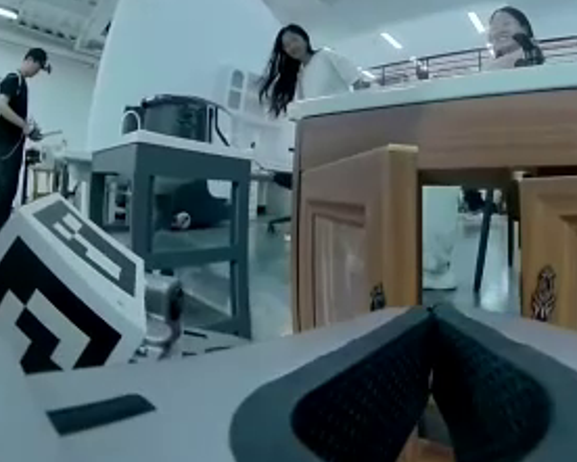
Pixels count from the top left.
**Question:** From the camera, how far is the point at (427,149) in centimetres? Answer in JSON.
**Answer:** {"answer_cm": 28}

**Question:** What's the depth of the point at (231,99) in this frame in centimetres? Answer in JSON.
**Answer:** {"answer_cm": 389}

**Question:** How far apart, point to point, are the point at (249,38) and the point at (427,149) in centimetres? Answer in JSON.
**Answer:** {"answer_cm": 447}

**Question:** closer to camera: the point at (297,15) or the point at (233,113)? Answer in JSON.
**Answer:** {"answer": "point at (233,113)"}

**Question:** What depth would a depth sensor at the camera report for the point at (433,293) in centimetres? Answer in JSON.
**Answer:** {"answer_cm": 106}

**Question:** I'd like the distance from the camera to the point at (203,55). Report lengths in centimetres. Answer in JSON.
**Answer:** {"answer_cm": 353}

